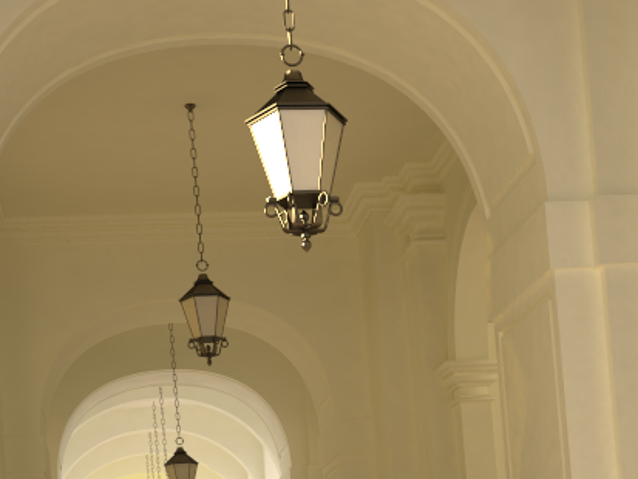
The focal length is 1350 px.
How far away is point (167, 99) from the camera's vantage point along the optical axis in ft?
45.1

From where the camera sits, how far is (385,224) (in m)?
16.6

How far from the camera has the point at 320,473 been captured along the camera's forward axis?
21.0 metres

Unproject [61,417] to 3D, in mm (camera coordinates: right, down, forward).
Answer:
(-3953, 2677, 20818)

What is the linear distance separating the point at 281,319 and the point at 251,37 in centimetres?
729

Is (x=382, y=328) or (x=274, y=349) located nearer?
(x=382, y=328)

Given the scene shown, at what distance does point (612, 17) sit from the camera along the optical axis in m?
9.09

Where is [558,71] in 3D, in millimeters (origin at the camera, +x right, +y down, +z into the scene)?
(1519, -1028, 9043)

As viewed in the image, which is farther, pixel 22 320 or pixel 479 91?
pixel 22 320

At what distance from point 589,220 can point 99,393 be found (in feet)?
45.7

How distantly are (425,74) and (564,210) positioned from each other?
5.61 feet

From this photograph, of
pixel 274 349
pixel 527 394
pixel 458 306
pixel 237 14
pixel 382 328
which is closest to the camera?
pixel 527 394

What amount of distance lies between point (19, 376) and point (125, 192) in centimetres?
254

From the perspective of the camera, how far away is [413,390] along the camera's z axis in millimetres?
15947

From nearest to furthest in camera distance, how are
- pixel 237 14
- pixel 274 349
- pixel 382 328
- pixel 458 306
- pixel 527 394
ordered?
pixel 527 394, pixel 237 14, pixel 458 306, pixel 382 328, pixel 274 349

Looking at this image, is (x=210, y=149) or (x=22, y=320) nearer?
(x=210, y=149)

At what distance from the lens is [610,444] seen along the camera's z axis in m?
8.41

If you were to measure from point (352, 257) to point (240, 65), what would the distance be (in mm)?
4844

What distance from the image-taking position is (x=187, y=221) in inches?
674

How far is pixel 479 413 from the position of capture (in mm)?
14943

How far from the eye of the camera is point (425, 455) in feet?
51.0

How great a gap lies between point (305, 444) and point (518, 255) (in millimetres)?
12421

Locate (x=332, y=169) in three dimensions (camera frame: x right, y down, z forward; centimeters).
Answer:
(7, -33, 696)
